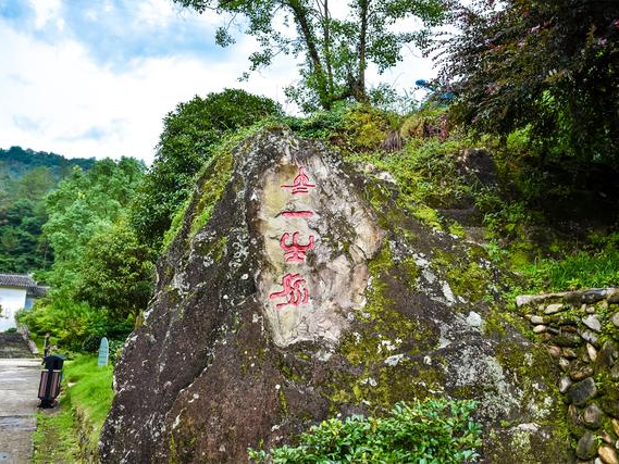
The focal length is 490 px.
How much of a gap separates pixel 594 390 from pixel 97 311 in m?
19.0

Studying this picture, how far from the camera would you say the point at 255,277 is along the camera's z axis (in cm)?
442

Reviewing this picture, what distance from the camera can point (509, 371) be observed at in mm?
4069

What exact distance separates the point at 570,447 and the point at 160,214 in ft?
29.2

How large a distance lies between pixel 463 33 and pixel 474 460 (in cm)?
486

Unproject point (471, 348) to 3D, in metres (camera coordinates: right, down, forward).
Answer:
(1.39, 1.00, 4.18)

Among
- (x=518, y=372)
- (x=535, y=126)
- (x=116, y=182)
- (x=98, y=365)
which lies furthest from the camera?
(x=116, y=182)

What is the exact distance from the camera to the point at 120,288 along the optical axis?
15081mm

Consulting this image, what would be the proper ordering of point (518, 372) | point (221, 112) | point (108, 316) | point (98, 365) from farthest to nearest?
point (108, 316), point (98, 365), point (221, 112), point (518, 372)

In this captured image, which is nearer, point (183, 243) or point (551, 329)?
point (551, 329)

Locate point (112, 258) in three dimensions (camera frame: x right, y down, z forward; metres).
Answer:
(-6.04, 0.80, 15.07)

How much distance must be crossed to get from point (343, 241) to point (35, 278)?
3951cm

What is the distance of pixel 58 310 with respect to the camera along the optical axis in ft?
82.8

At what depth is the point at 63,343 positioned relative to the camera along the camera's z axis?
2140 cm

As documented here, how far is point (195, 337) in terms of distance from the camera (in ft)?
14.4

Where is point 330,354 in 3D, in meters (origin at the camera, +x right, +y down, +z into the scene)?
(0.18, 1.06, 4.21)

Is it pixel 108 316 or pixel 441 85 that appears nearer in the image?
pixel 441 85

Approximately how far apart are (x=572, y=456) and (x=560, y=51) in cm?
351

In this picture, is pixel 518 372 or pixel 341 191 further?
pixel 341 191

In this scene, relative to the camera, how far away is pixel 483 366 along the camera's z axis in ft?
13.4

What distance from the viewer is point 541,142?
6.70 m

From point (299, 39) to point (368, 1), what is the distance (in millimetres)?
1845

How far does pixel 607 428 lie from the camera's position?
11.5ft
